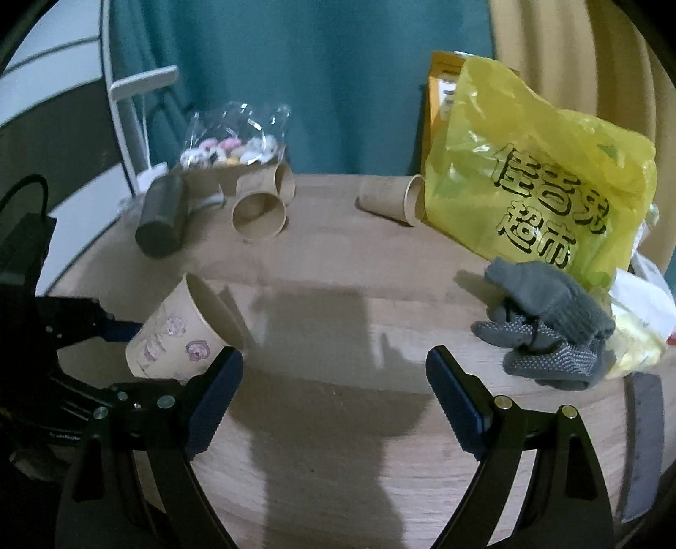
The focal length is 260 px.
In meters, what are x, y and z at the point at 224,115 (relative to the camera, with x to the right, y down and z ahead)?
(-0.227, -0.334, 0.417)

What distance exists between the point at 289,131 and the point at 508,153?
42.4 cm

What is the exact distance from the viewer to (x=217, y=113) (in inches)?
16.40

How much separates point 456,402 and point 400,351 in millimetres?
130

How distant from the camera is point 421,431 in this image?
154 mm

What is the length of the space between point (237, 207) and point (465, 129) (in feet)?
1.00

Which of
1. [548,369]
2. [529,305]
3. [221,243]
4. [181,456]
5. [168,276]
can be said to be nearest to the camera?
[181,456]

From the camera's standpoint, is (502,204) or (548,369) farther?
(502,204)

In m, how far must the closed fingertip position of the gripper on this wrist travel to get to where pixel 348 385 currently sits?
0.07

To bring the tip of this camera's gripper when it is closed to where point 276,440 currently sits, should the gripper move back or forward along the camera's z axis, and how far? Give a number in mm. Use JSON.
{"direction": "forward", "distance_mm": 26}

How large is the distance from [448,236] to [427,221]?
1.76 inches

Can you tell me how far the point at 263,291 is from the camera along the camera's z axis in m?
0.27

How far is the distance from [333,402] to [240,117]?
20.28 inches

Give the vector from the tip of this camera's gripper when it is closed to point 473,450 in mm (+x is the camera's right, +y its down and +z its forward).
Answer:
(42, 17, -68)

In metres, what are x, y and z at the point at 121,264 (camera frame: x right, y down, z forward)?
(-0.356, -0.026, 0.325)

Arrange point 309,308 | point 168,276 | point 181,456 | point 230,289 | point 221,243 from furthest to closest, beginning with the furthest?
point 221,243 → point 168,276 → point 230,289 → point 309,308 → point 181,456

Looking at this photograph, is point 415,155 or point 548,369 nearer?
point 548,369

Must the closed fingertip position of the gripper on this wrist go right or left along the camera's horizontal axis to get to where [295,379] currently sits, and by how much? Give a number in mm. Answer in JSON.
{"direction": "left", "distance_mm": 33}

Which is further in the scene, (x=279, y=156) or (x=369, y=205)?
(x=279, y=156)

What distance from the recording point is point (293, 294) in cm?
26.4

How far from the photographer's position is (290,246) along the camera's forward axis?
32.7 centimetres

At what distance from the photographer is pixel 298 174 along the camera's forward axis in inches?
20.99

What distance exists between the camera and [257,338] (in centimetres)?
22.5

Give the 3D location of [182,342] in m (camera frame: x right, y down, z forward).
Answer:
(-0.097, 0.039, 0.141)

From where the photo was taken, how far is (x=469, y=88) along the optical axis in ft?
0.73

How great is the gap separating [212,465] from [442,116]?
0.51 meters

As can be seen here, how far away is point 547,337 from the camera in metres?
0.15
